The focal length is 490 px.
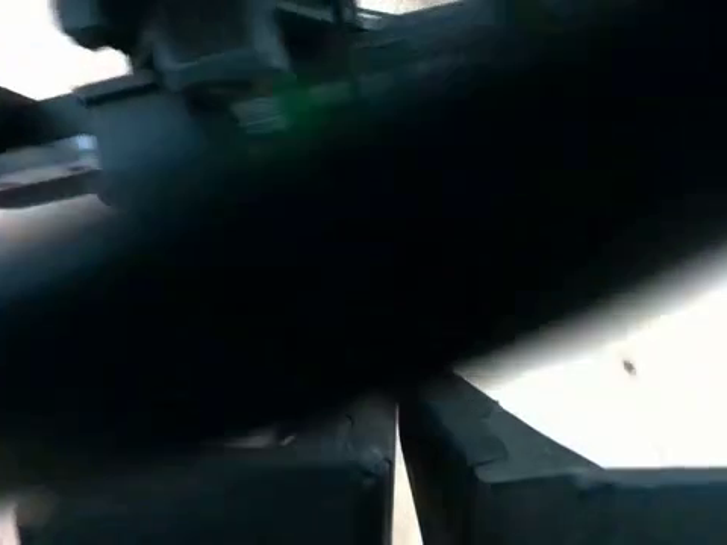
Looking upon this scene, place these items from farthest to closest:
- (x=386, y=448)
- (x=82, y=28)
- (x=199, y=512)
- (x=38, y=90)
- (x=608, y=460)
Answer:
(x=38, y=90)
(x=608, y=460)
(x=82, y=28)
(x=386, y=448)
(x=199, y=512)

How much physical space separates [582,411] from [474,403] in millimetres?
108

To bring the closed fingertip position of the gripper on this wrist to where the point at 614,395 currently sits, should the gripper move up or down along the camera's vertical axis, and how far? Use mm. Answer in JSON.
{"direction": "down", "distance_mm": 23}

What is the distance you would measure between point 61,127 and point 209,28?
0.057 m

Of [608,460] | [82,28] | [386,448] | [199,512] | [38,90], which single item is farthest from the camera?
[38,90]

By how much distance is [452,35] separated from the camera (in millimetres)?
114

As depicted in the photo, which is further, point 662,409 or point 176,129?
point 662,409

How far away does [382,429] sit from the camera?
0.066m

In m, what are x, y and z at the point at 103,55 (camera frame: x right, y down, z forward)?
(-0.145, -0.121, 0.266)

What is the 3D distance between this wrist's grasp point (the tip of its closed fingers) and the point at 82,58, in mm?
262

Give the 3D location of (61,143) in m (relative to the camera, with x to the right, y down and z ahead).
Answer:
(-0.079, -0.034, 0.125)

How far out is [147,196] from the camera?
0.108 m

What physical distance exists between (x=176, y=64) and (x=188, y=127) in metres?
0.014

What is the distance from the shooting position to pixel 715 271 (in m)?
0.200

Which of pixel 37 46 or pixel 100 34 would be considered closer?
pixel 100 34

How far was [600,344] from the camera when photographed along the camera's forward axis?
0.179m

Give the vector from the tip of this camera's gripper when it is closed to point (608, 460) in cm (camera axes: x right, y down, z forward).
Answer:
(7.1, 4.0, 4.6)

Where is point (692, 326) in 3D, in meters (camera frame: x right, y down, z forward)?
(0.122, 0.020, 0.185)

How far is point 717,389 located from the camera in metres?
0.171

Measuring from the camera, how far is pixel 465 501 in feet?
0.204

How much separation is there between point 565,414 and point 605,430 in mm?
13

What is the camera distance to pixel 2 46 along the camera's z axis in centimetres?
26.7

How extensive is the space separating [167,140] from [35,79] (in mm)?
211

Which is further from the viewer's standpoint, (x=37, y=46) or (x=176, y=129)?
(x=37, y=46)

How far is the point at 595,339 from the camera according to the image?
18.0cm

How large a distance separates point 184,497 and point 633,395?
0.171 meters

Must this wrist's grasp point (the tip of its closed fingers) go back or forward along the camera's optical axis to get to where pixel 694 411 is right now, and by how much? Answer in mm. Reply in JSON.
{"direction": "forward", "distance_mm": 57}
